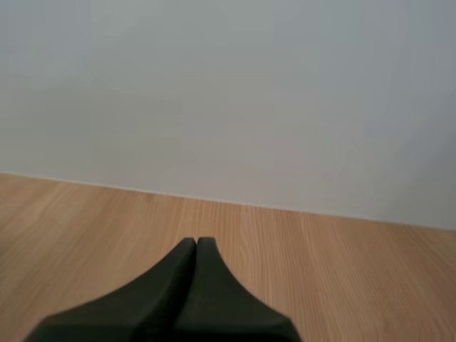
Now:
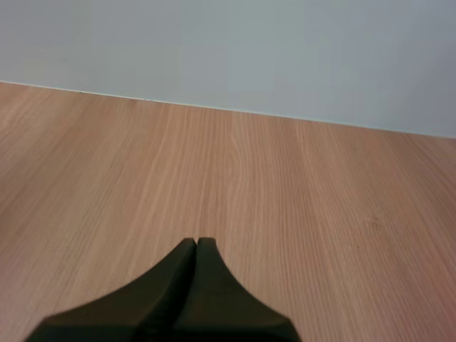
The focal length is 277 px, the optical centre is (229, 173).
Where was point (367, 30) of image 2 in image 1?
[357, 138]
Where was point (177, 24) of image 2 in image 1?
[194, 133]
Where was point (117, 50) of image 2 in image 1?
[141, 153]
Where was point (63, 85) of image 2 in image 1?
[90, 180]
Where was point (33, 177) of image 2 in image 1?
[56, 271]
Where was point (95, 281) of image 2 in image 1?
out of view
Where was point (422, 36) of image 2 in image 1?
[405, 143]
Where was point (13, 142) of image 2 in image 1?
[41, 235]
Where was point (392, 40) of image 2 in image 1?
[380, 146]
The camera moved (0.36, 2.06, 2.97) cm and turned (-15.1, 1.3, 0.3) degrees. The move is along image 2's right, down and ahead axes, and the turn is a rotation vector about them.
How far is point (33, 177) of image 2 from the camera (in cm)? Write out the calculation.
Match in image 1: (56, 271)
Lens distortion: small
Without the rotation = (56, 271) rotated by (15.1, -1.3, -0.3) degrees = (57, 196)
Parallax in x = 57 - 33 = 24 px
Pixels from centre = 57 - 229 = -172 px
Depth = (focal length × move right - pixels from centre × move ahead) / parallax = (277 × 0.36 - (-172) × 2.97) / 24 = (99.72 - (-510.84)) / 24 = 610.56 / 24 = 25.4 cm
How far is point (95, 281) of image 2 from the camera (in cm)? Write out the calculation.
Match in image 1: out of view, so can't triangulate
Estimated depth ≈ 19.2 cm
